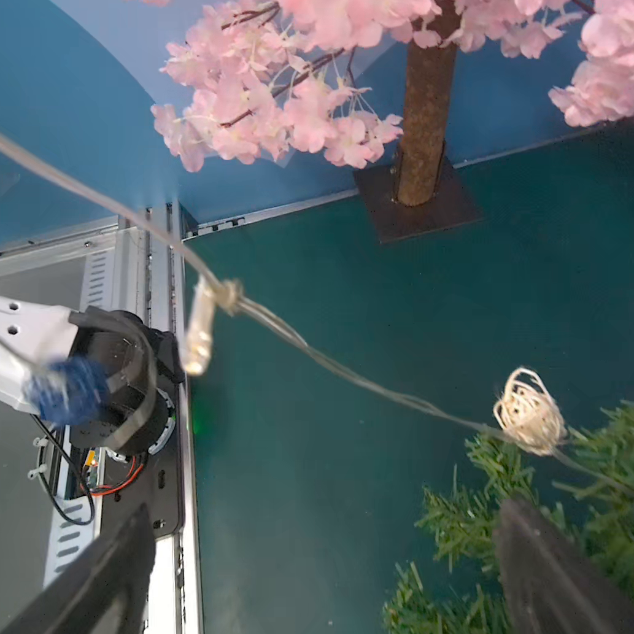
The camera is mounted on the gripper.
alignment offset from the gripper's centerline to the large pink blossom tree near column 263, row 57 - 0.047 m to the left; 0.101 m up
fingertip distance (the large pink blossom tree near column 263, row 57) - 0.354 m
